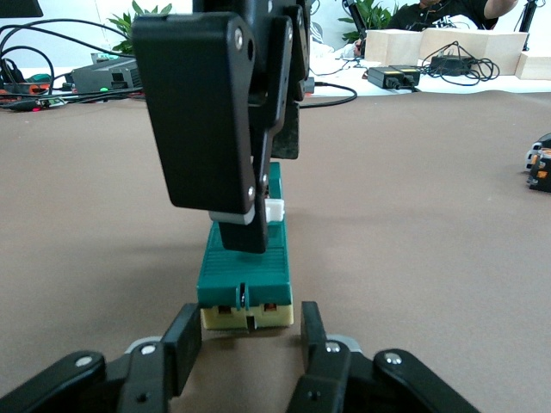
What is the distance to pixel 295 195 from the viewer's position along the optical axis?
284 millimetres

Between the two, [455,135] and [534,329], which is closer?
[534,329]

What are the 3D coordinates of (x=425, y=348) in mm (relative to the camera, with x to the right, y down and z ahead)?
(68, 63, 152)

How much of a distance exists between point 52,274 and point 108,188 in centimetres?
12.2

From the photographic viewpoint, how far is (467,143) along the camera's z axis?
1.264 ft

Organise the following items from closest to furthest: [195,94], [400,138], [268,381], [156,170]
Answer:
[195,94], [268,381], [156,170], [400,138]

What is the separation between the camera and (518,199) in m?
0.27

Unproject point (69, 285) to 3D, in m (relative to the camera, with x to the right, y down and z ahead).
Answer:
(-0.123, 0.044, 0.195)

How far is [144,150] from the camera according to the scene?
396mm

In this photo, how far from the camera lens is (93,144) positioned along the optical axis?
420mm

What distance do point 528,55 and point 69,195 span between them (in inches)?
37.01

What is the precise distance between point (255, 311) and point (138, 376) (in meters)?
0.07

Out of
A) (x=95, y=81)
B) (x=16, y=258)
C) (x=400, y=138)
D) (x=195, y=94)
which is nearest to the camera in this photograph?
(x=195, y=94)

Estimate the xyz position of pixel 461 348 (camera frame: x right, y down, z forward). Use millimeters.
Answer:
(84, 63, 150)

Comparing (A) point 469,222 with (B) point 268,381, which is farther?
(A) point 469,222

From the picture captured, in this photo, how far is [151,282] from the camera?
0.20 m

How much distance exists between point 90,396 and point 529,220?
282 millimetres

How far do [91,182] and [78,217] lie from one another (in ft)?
0.22

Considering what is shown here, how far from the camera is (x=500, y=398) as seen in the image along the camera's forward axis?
13.0cm

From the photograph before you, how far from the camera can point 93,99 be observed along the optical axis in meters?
0.62

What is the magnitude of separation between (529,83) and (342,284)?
2.605 ft

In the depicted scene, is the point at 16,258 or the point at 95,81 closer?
the point at 16,258

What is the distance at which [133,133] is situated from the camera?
452 millimetres
